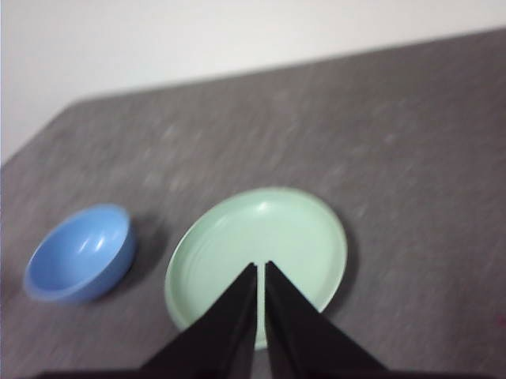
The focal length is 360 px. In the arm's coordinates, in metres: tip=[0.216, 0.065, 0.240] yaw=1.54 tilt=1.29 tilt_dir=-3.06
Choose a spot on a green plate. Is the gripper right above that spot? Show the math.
Green plate: at (261, 238)
Where the gripper would land: below the picture
Gap right in the picture ≈ -0.072 m
Gap up in the picture ≈ 0.217 m
Picture right, in the arm's axes = (cos(yaw), sin(yaw)) = (cos(1.54), sin(1.54)) = (0.031, 1.000)
Picture up, in the arm's axes = (-sin(yaw), cos(yaw)) = (-1.000, 0.031)
Move = gap right × picture right + gap up × picture up = -0.072 × (0.031, 1.000) + 0.217 × (-1.000, 0.031) = (-0.219, -0.065) m
New position = tip + move = (0.216, 0.065) + (-0.219, -0.065) = (-0.003, 0.000) m
Distance to move = √((-0.219)² + (-0.065)²) = 0.228 m
Lined up (within 0.02 m)? 0.228 ≥ 0.02, so no
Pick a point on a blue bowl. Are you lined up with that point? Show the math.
Blue bowl: at (80, 253)
Where the gripper would land: below the picture
Gap right in the picture ≈ -0.325 m
Gap up in the picture ≈ 0.248 m
Picture right, in the arm's axes = (cos(yaw), sin(yaw)) = (cos(1.54), sin(1.54)) = (0.031, 1.000)
Picture up, in the arm's axes = (-sin(yaw), cos(yaw)) = (-1.000, 0.031)
Move = gap right × picture right + gap up × picture up = -0.325 × (0.031, 1.000) + 0.248 × (-1.000, 0.031) = (-0.258, -0.317) m
New position = tip + move = (0.216, 0.065) + (-0.258, -0.317) = (-0.042, -0.252) m
Distance to move = √((-0.258)² + (-0.317)²) = 0.409 m
Lined up (within 0.02 m)? 0.409 ≥ 0.02, so no
